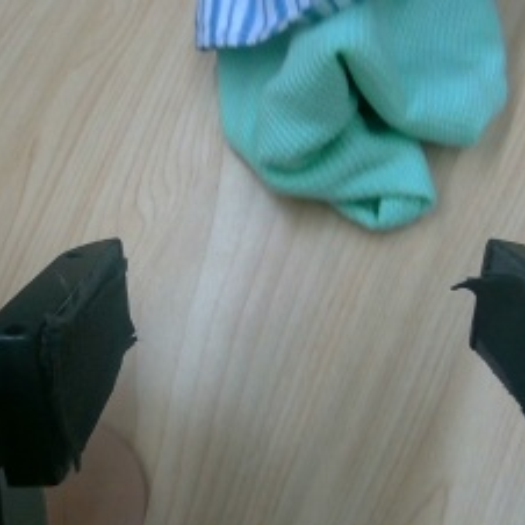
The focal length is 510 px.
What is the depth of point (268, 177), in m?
0.190
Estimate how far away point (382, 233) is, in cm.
19.8
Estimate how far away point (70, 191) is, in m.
0.243
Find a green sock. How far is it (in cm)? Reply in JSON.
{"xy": [365, 117], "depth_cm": 18.0}
